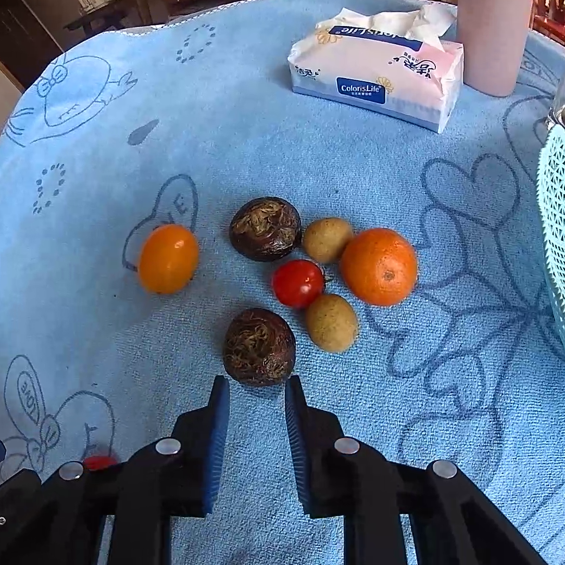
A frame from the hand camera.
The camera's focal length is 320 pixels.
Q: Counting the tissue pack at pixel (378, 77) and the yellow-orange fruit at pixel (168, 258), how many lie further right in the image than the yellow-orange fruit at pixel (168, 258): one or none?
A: one
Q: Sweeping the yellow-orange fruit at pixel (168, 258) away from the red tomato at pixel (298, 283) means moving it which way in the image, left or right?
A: left
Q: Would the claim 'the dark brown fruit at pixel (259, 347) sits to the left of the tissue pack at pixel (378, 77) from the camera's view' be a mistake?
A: no
